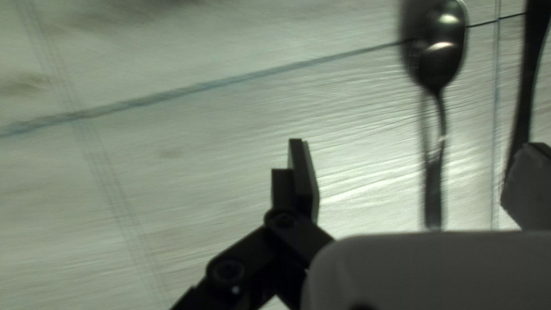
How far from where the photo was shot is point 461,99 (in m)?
0.280

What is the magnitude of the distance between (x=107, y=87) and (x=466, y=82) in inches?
10.29

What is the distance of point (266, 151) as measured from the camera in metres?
0.268

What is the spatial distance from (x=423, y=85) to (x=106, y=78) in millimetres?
226

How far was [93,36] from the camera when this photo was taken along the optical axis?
0.219m

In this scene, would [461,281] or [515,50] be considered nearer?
[461,281]

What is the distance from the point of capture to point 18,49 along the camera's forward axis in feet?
0.701

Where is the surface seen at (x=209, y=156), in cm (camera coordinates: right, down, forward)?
(-4.9, 0.1, 26.1)

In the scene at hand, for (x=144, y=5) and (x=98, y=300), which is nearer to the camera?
(x=144, y=5)

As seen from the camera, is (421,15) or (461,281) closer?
(461,281)

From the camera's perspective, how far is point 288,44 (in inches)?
9.51

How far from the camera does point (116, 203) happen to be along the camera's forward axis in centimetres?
26.2

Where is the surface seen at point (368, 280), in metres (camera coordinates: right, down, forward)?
(0.019, 0.025, 0.072)

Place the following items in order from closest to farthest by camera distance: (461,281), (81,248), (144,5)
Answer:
(461,281) → (144,5) → (81,248)

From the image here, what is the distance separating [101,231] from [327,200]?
180mm

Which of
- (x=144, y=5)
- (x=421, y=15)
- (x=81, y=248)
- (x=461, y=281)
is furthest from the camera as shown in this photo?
(x=81, y=248)

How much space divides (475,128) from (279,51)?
0.173m

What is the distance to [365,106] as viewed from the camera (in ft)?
0.880

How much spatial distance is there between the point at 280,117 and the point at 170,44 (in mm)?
90

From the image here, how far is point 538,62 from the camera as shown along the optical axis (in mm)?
280

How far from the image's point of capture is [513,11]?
0.261 metres

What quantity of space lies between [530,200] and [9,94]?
0.288 m

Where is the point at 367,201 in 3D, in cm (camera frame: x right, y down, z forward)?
(7.7, 3.9, 30.0)
